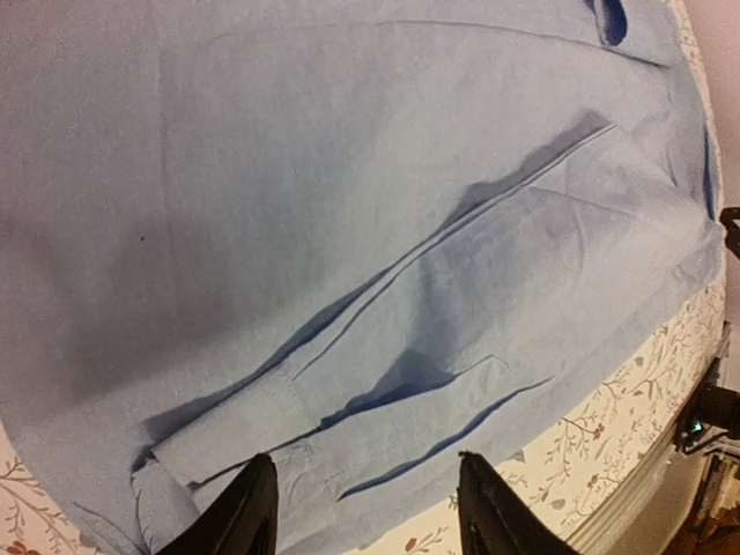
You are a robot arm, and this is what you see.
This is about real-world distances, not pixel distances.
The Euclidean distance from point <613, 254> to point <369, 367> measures 193 mm.
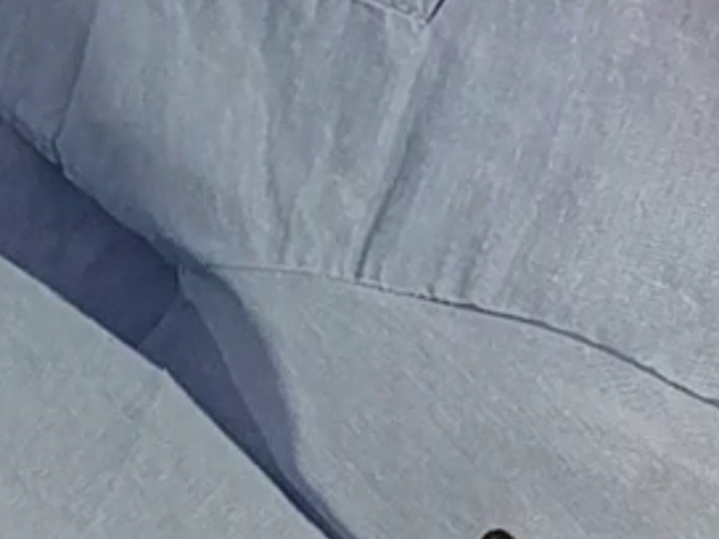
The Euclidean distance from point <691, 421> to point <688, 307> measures 19 mm.
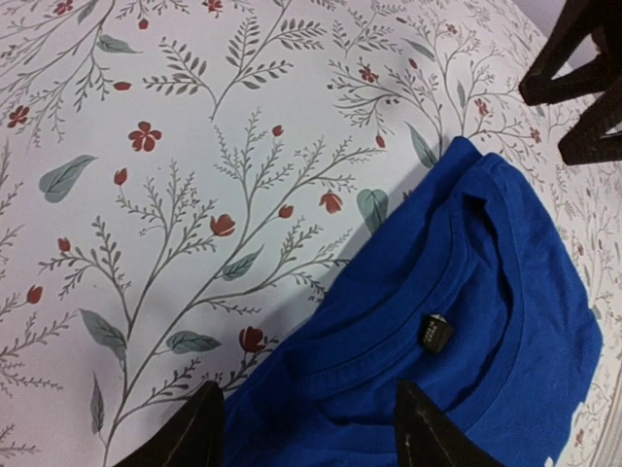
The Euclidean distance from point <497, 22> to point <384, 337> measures 379 mm.
